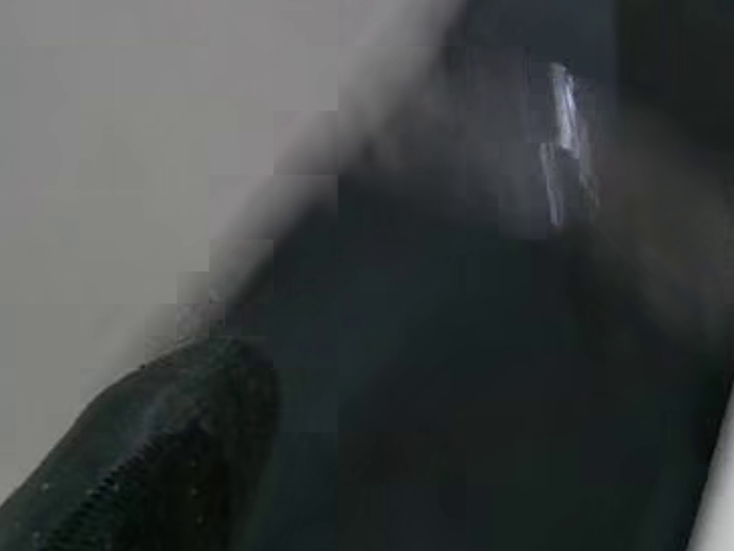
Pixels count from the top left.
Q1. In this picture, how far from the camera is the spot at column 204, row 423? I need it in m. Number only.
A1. 0.080

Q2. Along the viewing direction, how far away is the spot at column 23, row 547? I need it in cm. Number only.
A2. 6.4

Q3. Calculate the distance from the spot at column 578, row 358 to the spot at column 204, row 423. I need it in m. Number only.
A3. 0.192

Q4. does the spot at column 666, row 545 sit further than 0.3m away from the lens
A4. No.

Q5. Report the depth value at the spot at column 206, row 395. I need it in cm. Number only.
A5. 8.3

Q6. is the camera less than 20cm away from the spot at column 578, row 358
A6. No.

